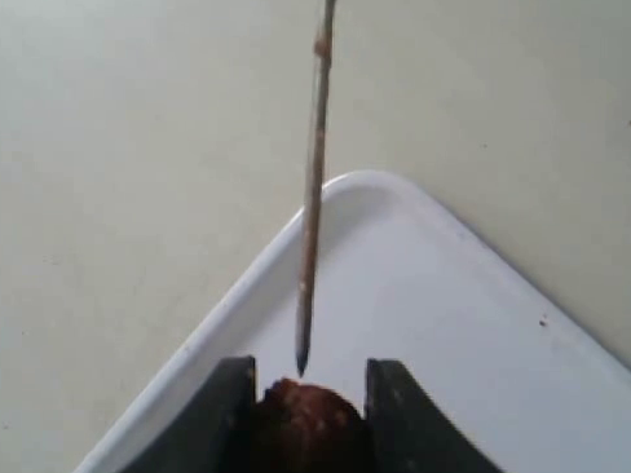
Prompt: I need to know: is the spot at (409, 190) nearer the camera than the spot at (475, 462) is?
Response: No

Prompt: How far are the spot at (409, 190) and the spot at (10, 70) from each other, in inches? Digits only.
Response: 8.1

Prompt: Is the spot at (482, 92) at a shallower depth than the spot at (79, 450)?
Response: Yes

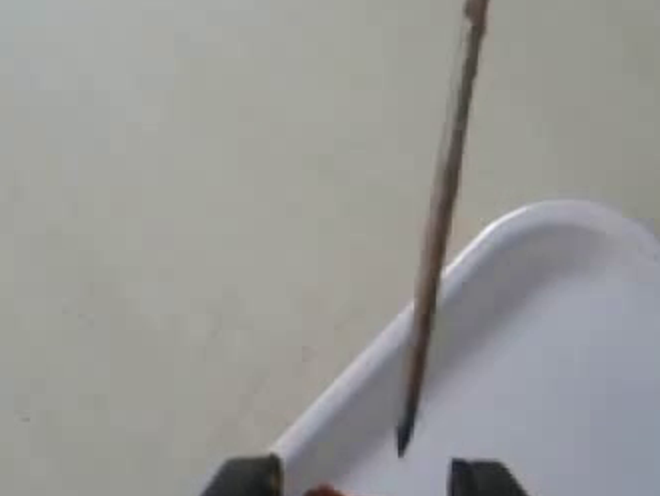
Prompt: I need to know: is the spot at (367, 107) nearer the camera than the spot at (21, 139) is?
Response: Yes

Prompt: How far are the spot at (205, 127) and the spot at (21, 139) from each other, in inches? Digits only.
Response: 2.7

